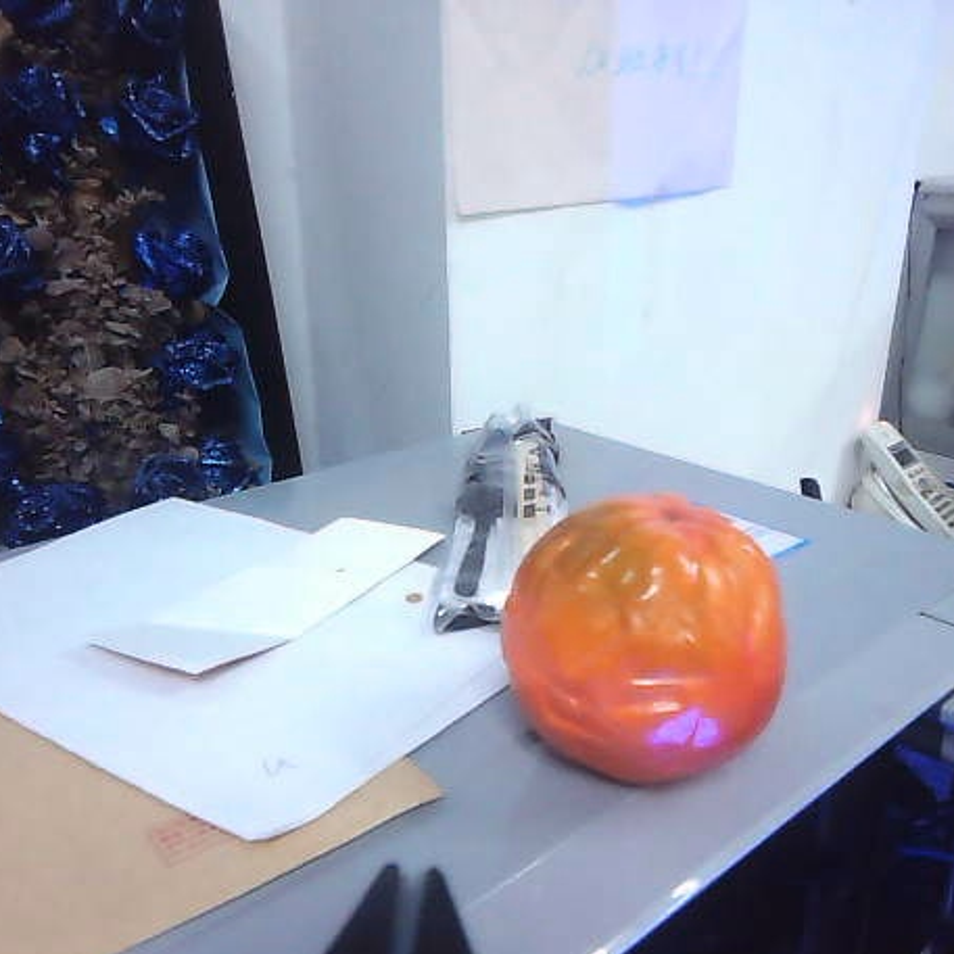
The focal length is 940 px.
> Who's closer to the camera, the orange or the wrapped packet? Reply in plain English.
The nearer to the camera, of the orange and the wrapped packet, is the orange.
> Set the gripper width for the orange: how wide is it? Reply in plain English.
The orange is approximately 7.5 cm in width.
